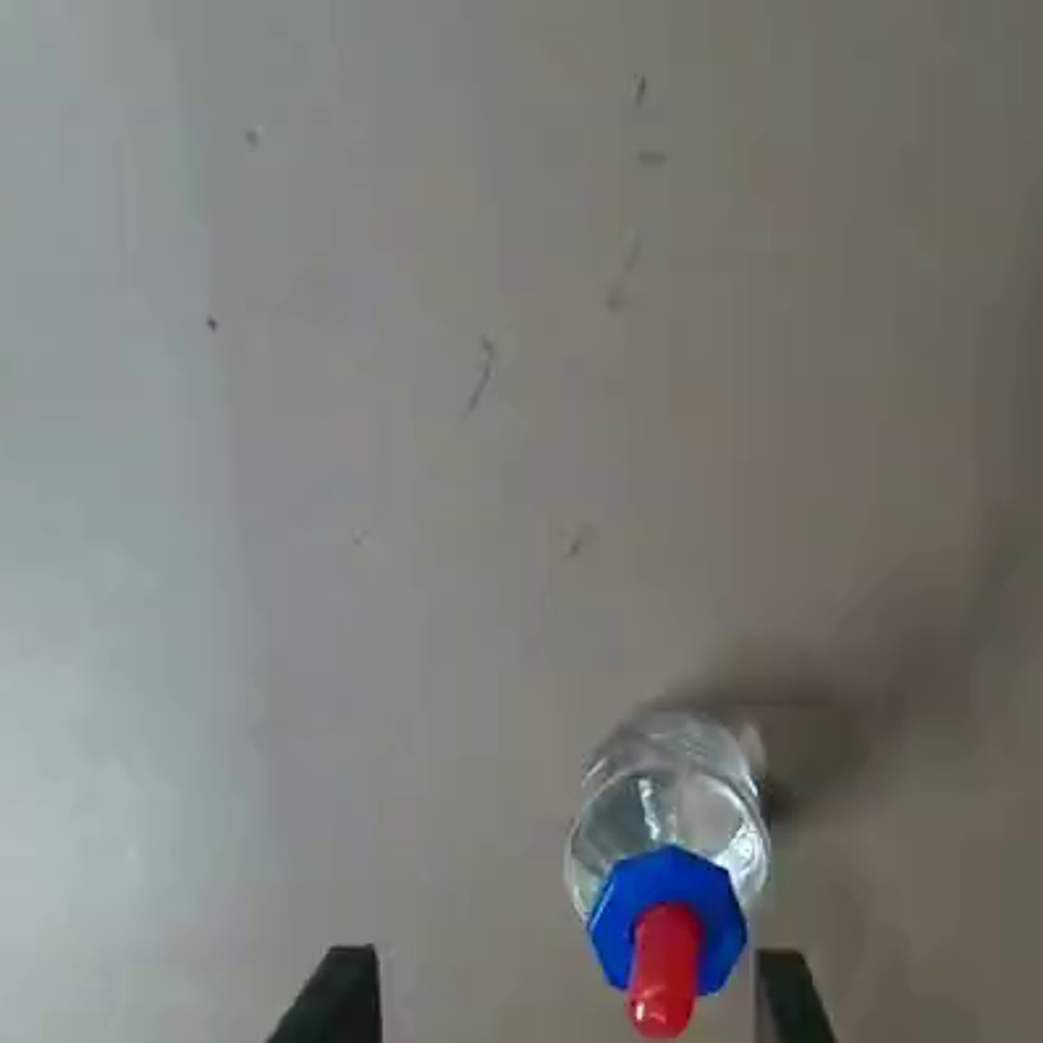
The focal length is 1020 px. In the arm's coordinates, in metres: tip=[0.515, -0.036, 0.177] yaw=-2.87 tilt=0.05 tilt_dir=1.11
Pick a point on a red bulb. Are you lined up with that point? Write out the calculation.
Red bulb: at (666, 970)
Where the gripper would land: (617, 731)
Error right in the image ≈ 0.014 m
Error up in the image ≈ -0.024 m
Image right, in the arm's axes = (cos(yaw), sin(yaw)) = (cos(-2.87), sin(-2.87)) = (-0.963, -0.268)
Image up, in the arm's axes = (-sin(yaw), cos(yaw)) = (0.268, -0.963)
Move = error right * image right + error up * image up = 0.014 * (-0.963, -0.268) + (-0.024) * (0.268, -0.963) = (-0.020, 0.019) m
Goal = tip + move = (0.515, -0.036) + (-0.020, 0.019) = (0.495, -0.017) m
Distance to move = sqrt((-0.020)^2 + 0.019^2) = 0.028 m
Lined up (within 0.02 m)? 0.028 >= 0.02, so no
